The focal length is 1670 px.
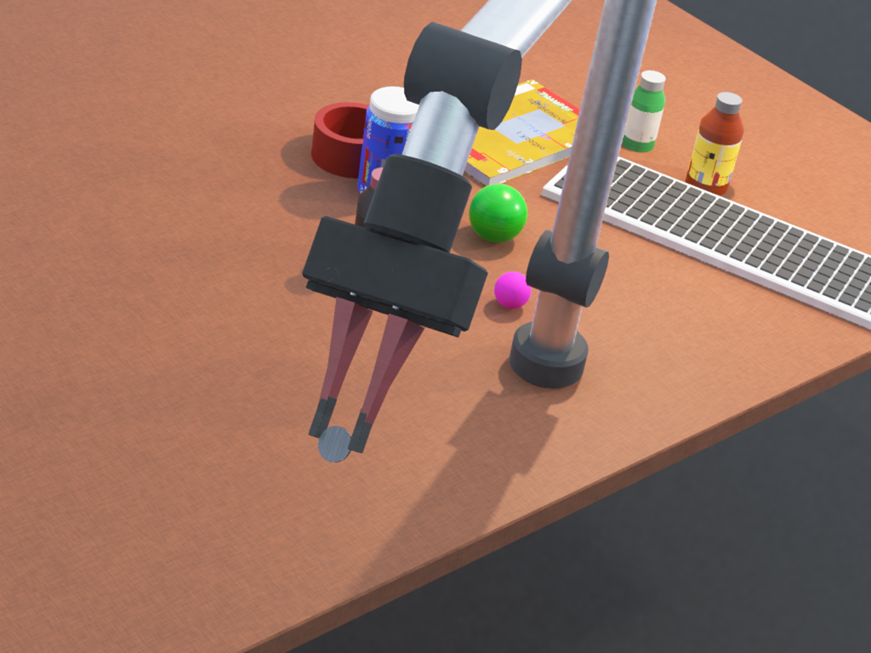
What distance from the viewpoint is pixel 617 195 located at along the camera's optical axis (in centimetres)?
198.9

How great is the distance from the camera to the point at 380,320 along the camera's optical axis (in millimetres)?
1757

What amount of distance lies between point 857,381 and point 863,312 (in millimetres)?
1205

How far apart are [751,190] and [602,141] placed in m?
0.58

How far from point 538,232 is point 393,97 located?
0.755ft

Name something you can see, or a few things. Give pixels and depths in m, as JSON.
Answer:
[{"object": "keyboard", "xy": [737, 240], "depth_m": 1.947}, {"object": "bottle", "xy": [645, 113], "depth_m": 2.081}]

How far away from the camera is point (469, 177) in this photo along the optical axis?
2.01 m

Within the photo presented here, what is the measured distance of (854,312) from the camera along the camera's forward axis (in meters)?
1.86

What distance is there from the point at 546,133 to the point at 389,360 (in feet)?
3.26

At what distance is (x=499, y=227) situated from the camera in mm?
1864

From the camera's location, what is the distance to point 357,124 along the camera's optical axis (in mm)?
2028

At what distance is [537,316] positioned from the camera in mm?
1681

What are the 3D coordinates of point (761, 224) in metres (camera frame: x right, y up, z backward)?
(0.388, 0.121, -1.980)

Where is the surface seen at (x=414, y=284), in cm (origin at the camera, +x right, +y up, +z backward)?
(-1.4, 2.9, -114.0)

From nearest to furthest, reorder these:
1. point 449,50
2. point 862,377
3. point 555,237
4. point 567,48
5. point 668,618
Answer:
1. point 449,50
2. point 555,237
3. point 567,48
4. point 668,618
5. point 862,377

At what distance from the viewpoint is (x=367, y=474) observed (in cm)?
156.1

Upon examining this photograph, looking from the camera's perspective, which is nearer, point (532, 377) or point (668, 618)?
point (532, 377)

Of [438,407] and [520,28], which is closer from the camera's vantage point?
[520,28]
